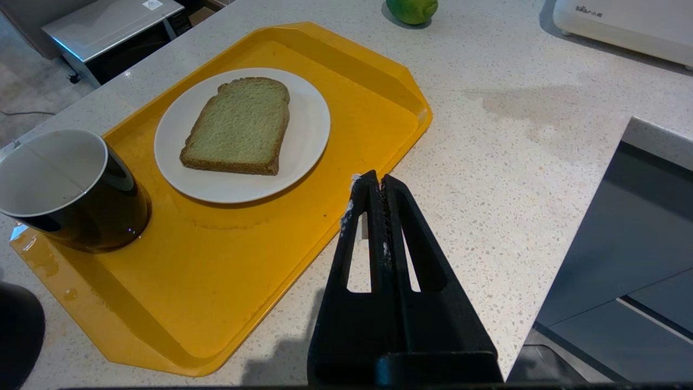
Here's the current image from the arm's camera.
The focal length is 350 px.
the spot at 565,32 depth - 51 cm
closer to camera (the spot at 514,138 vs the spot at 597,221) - the spot at 514,138
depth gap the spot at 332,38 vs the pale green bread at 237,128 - 9 cm
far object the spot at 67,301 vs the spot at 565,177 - the spot at 565,177
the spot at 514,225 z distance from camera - 36 cm
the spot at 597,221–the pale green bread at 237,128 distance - 61 cm
